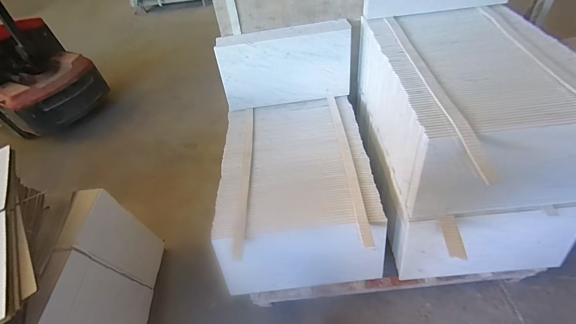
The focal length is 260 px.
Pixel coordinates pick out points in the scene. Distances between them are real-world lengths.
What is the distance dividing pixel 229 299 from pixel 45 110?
1719 millimetres

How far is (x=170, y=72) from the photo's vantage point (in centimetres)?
232.7

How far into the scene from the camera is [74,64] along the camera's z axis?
1823mm

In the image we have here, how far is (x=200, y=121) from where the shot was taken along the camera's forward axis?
244.0 cm

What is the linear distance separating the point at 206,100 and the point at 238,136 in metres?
1.44

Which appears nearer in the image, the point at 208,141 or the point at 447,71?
the point at 447,71

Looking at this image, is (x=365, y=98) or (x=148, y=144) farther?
(x=148, y=144)

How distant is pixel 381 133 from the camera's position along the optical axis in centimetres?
109.8

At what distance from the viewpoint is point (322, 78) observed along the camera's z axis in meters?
1.23

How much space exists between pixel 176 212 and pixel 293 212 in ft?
3.25

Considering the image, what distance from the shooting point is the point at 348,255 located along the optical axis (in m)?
0.98

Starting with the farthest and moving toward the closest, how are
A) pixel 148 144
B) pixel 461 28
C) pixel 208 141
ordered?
1. pixel 208 141
2. pixel 148 144
3. pixel 461 28

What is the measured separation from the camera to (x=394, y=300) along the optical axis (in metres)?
1.10

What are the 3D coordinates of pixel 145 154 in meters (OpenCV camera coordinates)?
(-0.891, -0.048, 1.638)

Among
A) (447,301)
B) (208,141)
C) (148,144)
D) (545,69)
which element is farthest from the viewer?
(208,141)

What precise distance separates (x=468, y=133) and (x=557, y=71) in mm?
397

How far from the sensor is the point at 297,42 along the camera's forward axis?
1123mm

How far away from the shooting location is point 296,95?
1.27 meters

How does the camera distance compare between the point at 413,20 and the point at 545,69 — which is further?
the point at 413,20

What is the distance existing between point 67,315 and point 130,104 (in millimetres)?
1872

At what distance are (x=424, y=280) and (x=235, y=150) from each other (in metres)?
0.92

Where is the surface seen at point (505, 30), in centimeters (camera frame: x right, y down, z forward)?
(79.0, -47.9, 95.3)

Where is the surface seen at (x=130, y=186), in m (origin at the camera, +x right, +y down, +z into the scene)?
(-0.938, 0.147, 1.561)
